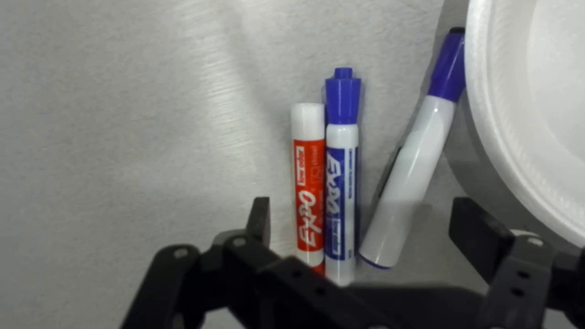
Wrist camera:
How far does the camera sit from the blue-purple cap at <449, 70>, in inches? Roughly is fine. Close to 6 in.
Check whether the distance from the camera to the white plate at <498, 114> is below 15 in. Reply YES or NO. YES
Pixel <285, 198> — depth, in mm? Roughly 203 mm.
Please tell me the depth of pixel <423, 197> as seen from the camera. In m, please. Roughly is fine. Roughly 0.18 m from the viewpoint.
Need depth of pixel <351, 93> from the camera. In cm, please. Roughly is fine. Maybe 17 cm.
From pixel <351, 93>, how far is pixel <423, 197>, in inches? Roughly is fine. It's about 3 in.
